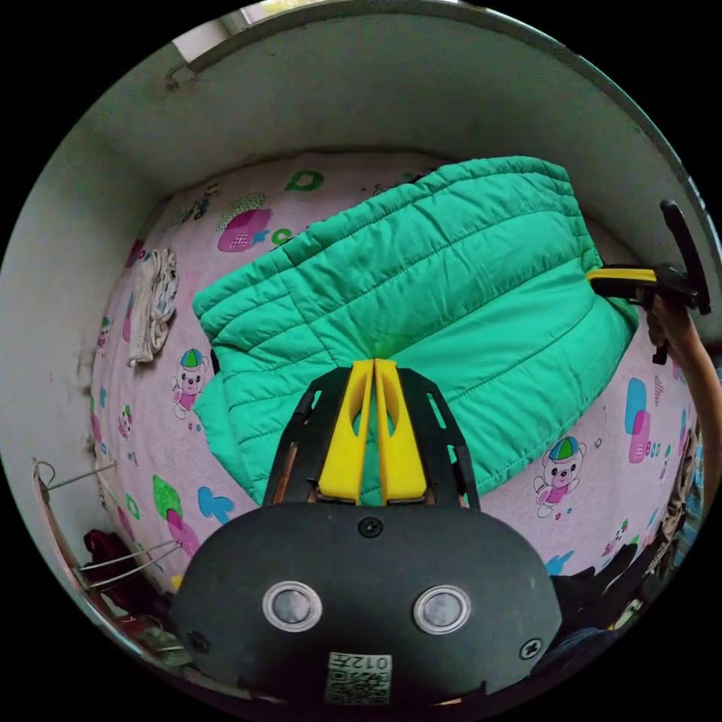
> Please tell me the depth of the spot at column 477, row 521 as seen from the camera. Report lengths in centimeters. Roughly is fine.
Estimated at 5 centimeters.
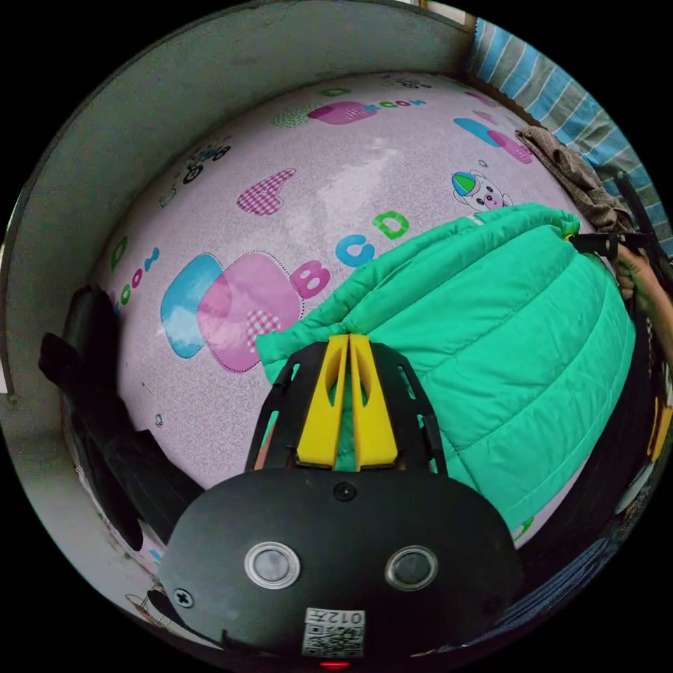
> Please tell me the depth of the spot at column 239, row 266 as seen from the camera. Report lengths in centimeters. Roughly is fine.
Estimated at 19 centimeters.
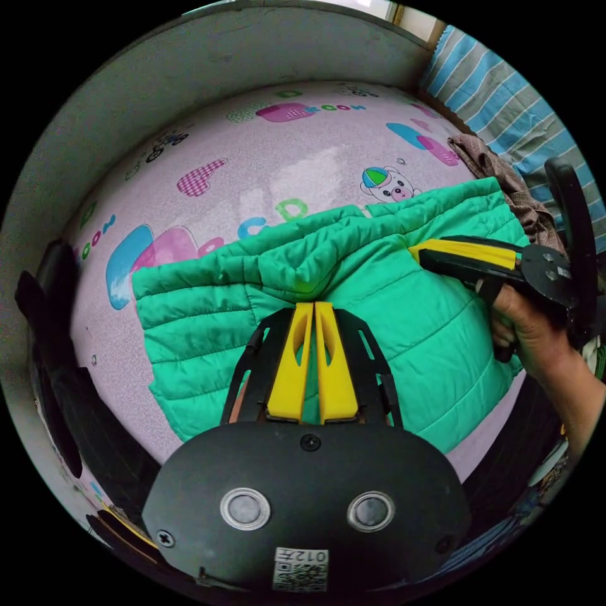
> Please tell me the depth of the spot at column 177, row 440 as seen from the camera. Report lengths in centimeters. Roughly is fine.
Estimated at 15 centimeters.
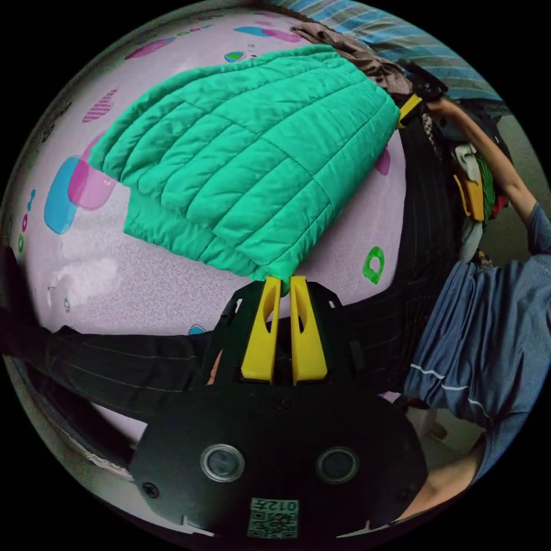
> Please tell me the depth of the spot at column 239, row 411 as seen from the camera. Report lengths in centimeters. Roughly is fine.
Estimated at 4 centimeters.
